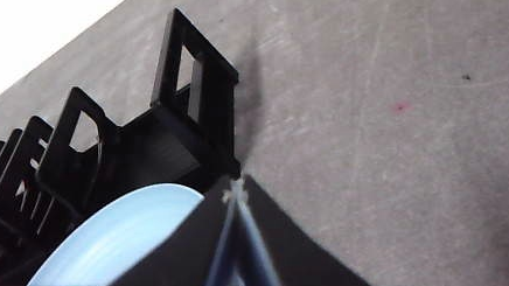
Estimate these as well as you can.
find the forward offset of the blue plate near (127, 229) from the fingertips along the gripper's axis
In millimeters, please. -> 177mm
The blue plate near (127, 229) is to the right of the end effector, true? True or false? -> false
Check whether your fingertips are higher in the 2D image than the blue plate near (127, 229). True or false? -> true
